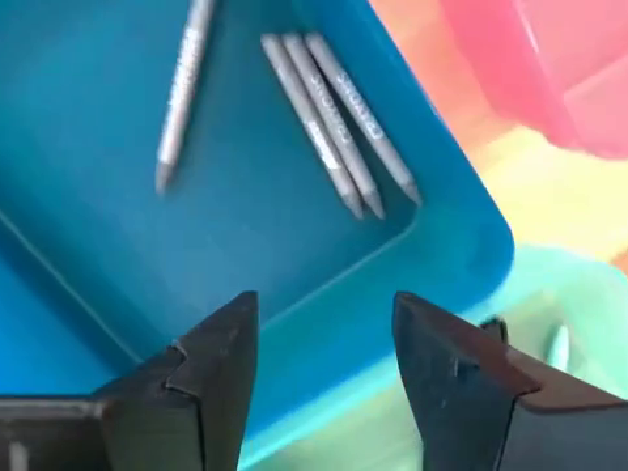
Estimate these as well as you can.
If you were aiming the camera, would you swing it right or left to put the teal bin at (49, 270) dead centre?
left

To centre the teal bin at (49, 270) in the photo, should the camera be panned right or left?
left

